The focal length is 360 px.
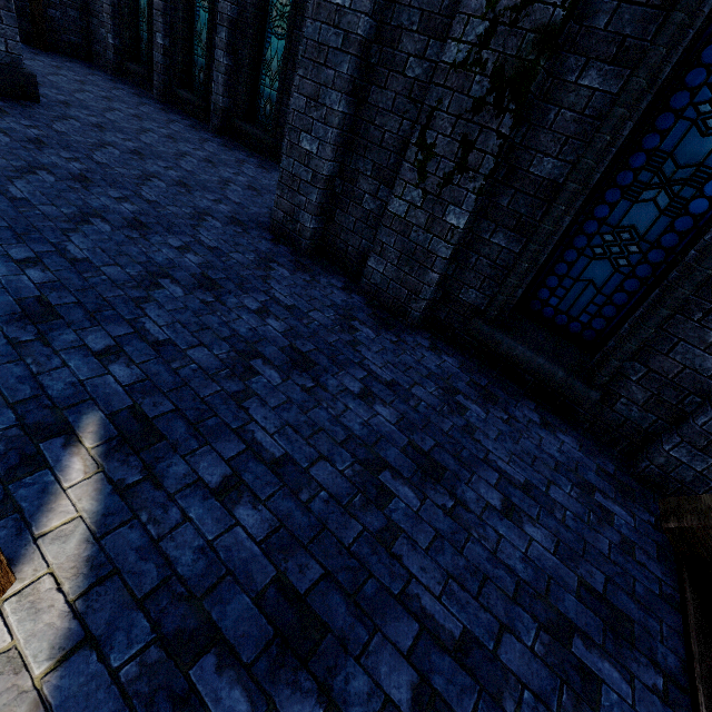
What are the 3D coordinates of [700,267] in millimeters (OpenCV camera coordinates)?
(2832, -727, 2928)

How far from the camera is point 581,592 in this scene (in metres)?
2.44

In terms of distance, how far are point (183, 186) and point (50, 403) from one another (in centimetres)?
509

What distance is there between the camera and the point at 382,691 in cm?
169

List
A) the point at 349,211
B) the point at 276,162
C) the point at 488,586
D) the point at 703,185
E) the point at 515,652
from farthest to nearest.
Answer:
the point at 276,162
the point at 349,211
the point at 703,185
the point at 488,586
the point at 515,652

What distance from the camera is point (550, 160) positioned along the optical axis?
3.52m

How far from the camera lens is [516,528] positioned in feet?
8.80

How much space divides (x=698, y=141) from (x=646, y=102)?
0.65 m

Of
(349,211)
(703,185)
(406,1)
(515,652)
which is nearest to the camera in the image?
(515,652)

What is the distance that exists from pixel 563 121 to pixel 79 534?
4.84 m

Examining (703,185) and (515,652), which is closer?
(515,652)

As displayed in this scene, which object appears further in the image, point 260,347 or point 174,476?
point 260,347

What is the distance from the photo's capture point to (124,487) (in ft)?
6.65

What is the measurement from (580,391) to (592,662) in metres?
2.36

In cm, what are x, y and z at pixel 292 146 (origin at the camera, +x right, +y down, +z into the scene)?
(-89, -291, 495)

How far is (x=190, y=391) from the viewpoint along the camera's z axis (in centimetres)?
272

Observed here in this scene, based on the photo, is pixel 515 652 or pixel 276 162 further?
pixel 276 162

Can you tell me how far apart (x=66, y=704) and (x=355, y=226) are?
5.01 m

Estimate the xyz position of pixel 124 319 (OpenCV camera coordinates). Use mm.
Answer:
(-2016, -314, 3094)

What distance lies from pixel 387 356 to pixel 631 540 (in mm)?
2671

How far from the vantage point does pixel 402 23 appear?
393 centimetres

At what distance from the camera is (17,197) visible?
4.10 meters

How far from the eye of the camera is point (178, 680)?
59.2 inches
